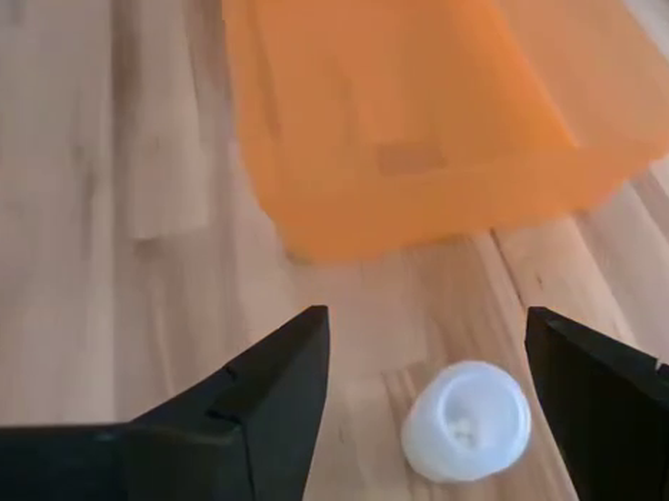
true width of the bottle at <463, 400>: 0.051 m
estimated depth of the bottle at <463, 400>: 0.181 m
